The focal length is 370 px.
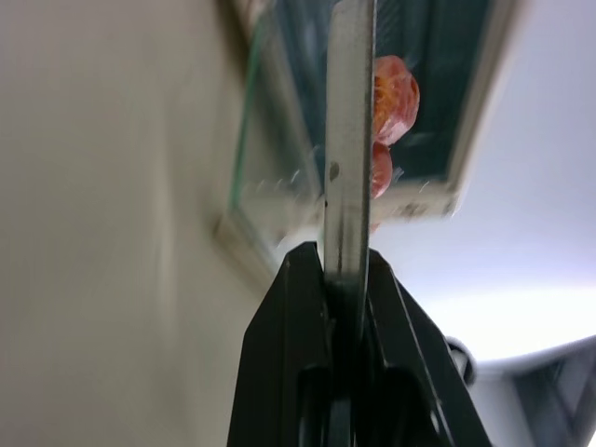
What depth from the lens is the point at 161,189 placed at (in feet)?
0.523

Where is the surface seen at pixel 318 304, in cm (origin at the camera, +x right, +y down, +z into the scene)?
(0.4, 1.4, 6.6)

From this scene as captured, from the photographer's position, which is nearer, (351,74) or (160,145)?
(351,74)

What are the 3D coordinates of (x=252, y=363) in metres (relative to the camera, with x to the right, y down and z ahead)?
(-0.007, 0.023, 0.061)

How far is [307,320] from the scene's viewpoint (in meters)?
0.063

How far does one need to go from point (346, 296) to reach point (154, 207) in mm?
114

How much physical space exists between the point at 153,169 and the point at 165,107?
0.031 metres

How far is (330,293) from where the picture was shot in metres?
0.069

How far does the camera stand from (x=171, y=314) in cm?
16.2

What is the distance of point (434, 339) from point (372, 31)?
0.056 m

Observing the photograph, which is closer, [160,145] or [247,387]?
[247,387]

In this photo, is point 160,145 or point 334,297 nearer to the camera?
point 334,297

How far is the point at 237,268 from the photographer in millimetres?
228

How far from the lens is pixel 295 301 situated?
67 millimetres

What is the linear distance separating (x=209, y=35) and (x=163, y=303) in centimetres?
15.4

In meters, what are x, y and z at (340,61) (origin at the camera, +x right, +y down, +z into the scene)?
(0.008, -0.030, 0.067)

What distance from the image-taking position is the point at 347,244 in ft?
0.217

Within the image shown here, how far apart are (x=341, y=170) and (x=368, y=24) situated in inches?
1.05

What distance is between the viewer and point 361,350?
6.6cm

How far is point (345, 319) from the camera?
0.067 m

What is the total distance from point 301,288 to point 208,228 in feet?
0.444
